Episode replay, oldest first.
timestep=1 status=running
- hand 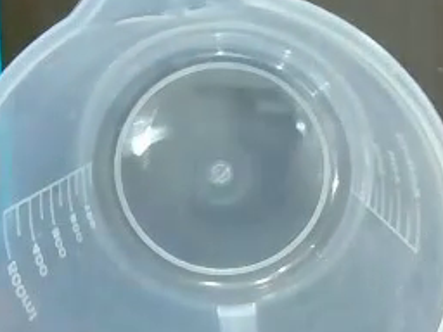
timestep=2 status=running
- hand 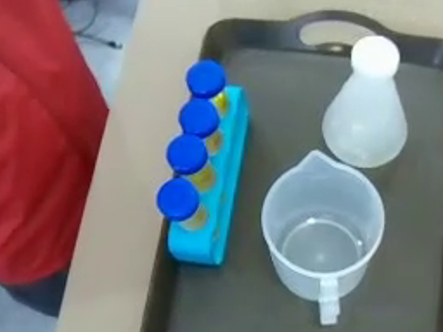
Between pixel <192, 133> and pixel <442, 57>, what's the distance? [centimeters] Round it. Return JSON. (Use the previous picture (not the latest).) {"value_cm": 15}
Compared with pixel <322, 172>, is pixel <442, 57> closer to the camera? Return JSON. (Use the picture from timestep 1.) {"value": false}
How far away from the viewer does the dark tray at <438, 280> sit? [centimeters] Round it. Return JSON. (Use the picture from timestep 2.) {"value_cm": 56}
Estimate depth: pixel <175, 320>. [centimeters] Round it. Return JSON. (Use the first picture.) {"value_cm": 17}
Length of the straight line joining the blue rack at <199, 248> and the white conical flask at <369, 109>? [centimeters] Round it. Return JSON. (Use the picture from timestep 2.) {"value_cm": 19}
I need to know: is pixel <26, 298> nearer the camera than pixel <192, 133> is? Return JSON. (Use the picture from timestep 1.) {"value": true}
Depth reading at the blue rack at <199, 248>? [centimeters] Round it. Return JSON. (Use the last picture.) {"value_cm": 55}
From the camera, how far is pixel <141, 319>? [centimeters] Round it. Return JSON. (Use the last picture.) {"value_cm": 59}
